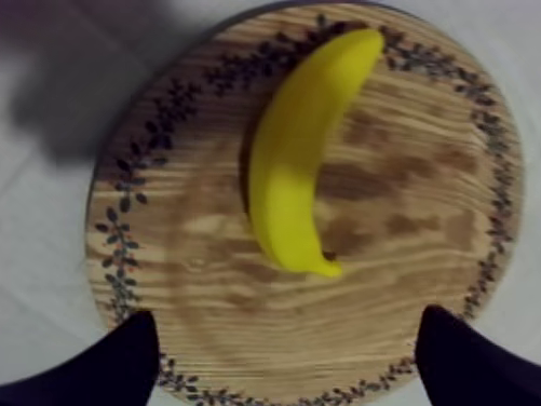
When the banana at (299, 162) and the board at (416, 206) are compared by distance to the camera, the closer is the banana.
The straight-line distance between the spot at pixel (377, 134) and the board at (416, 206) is six centimetres.
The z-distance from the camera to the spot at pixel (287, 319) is twenty-eight centimetres.
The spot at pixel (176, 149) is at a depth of twenty-two centimetres.
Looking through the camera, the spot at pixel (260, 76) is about twenty-one centimetres away.
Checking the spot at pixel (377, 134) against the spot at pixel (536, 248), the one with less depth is the spot at pixel (377, 134).
